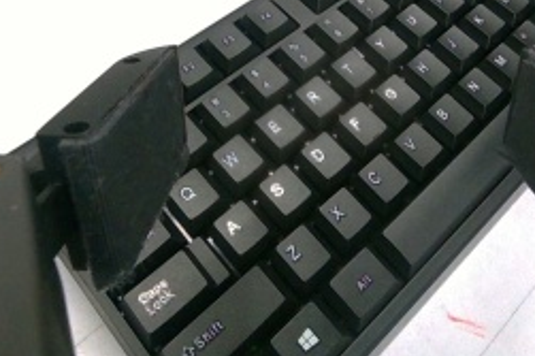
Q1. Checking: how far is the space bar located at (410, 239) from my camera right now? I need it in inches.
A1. 6.0 inches.

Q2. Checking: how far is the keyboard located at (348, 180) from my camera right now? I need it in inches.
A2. 6.4 inches.

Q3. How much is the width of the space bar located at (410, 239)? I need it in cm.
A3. 1.6 centimetres.

